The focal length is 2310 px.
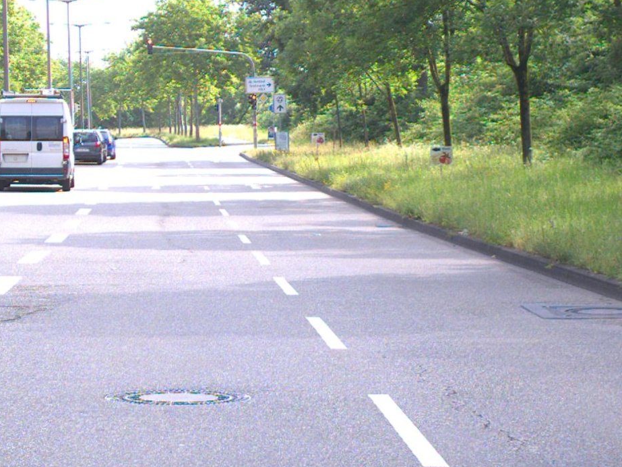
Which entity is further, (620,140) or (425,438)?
(620,140)

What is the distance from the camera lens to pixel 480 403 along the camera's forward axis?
1359 cm

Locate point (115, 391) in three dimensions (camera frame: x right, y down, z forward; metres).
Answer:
(-1.19, 0.95, 14.10)

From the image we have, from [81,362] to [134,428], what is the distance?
3579mm

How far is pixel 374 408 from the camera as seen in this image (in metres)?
13.3

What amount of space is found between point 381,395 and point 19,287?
1013 cm

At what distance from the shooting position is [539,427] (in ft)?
41.6

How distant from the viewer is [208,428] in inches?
485

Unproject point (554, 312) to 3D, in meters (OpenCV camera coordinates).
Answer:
(2.16, 0.70, 20.66)

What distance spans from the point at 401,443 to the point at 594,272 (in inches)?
520

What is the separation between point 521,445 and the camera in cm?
1185

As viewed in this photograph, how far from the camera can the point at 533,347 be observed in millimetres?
17267

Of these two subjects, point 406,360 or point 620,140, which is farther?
point 620,140

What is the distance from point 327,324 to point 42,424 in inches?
271

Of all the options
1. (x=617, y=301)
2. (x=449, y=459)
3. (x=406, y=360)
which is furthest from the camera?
(x=617, y=301)

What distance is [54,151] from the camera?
2431 inches

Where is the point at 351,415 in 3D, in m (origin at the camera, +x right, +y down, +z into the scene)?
(0.23, 1.02, 13.05)

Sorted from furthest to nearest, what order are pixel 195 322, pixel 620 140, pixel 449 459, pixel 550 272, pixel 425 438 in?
pixel 620 140
pixel 550 272
pixel 195 322
pixel 425 438
pixel 449 459

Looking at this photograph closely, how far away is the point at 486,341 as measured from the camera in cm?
1782

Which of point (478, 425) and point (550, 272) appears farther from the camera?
point (550, 272)

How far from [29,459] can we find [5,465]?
0.20 metres

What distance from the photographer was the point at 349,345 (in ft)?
56.7

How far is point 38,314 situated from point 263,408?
724 cm
